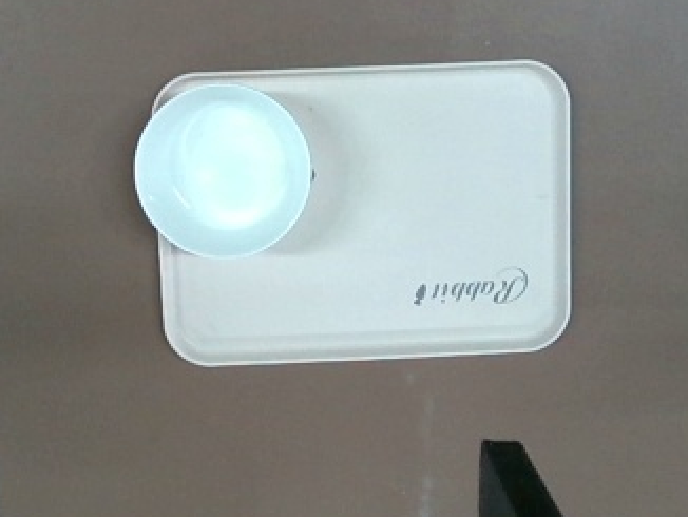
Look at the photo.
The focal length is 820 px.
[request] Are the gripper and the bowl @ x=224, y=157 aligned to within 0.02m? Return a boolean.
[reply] False
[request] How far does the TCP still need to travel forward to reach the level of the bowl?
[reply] ~0.43m.
